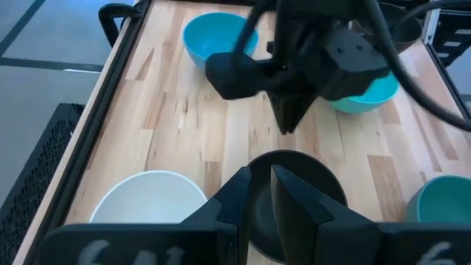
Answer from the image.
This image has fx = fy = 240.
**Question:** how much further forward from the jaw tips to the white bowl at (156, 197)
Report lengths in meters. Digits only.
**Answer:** 0.195

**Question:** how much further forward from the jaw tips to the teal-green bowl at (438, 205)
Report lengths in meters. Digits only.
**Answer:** 0.215

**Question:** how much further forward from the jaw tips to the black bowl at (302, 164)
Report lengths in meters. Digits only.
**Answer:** 0.221

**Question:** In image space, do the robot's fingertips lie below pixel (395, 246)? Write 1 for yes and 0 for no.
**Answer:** 0

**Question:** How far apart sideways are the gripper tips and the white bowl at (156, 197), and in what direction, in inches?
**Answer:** left: 5.1

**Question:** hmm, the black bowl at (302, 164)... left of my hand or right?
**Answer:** right

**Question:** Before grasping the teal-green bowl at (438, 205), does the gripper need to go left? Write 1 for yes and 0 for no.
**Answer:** 0

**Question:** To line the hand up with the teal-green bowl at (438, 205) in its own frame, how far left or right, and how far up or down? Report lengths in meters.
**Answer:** right: 0.305 / down: 0.174

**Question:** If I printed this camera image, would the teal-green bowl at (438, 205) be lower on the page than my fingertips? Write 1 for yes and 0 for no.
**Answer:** 1

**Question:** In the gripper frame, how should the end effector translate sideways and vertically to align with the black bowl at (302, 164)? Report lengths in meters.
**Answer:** right: 0.084 / down: 0.106

